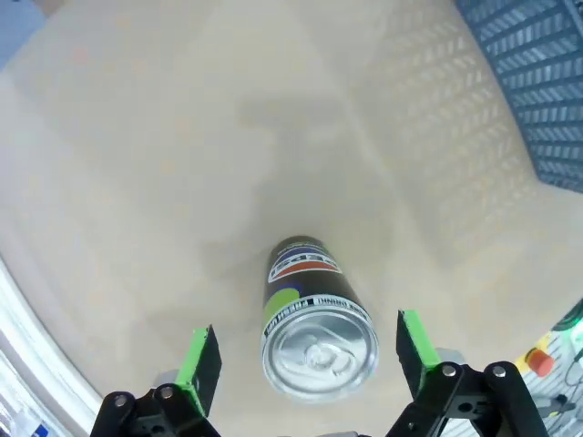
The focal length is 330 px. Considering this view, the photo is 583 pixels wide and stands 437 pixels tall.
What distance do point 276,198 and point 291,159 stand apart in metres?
0.033

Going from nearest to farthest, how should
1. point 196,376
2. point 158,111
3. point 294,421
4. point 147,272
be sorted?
1. point 196,376
2. point 158,111
3. point 147,272
4. point 294,421

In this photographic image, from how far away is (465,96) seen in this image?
253 millimetres

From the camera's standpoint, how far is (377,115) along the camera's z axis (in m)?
0.253

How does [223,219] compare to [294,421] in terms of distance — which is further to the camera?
[294,421]

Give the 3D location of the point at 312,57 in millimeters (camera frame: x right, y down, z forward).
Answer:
(12, -144, 239)

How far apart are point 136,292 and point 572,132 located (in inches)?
15.78

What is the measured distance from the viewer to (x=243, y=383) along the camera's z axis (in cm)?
29.7

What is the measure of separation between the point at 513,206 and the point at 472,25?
0.180 meters

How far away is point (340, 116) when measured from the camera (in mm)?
251

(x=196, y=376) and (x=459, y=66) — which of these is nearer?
(x=196, y=376)

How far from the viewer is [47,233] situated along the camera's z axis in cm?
25.2

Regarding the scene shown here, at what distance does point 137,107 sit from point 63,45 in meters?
0.115

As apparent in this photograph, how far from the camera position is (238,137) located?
0.250 metres

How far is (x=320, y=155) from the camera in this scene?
25.7 centimetres

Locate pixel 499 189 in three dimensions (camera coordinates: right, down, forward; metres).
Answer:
(0.193, -0.044, 0.274)

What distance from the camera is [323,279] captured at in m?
0.167

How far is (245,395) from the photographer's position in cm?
30.0

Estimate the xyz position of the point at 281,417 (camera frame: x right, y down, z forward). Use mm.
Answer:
(-18, 190, 309)

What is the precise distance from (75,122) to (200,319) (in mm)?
212

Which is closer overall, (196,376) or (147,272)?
(196,376)

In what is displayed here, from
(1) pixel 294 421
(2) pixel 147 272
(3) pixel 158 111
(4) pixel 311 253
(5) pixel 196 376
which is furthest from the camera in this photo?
(1) pixel 294 421

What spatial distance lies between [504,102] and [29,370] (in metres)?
0.599
